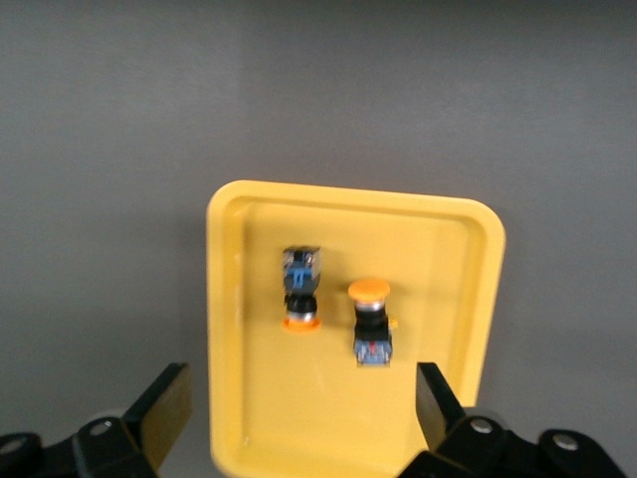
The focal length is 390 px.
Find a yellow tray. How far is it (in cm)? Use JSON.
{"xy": [300, 412], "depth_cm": 42.8}
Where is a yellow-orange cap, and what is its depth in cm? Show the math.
Location: (368, 291)
Opposite edges: (348, 290), (389, 290)
Size in the image = 389 - 348 = 41 px
Physical size ≈ 3.7 cm
Distance from the camera = focal length × physical size / size in the image = 390 × 3.7 / 41 = 35.2 cm
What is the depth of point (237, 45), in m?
0.354
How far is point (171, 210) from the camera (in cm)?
40.2
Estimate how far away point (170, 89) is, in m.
0.374
